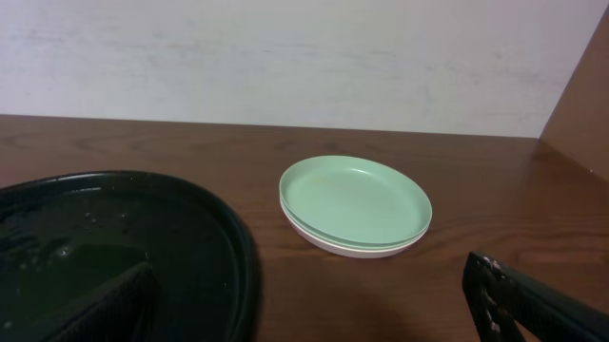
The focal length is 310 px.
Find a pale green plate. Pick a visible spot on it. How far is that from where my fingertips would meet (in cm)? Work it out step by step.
Where the fingertips would meet: at (301, 283), depth ~ 9.5 cm
Pale green plate: at (356, 200), depth ~ 40.2 cm
Forward = object depth - fingertip depth = 40.2 - 9.5 = 30.7 cm
Right of the fingertips ~ 7.1 cm
Down from the fingertips ~ 0.6 cm
Distance = sqrt(forward**2 + right**2 + down**2) = sqrt(30.7**2 + 7.1**2 + 0.6**2) = 31.5 cm
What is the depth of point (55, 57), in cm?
52.0
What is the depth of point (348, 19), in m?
0.518
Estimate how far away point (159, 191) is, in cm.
39.2
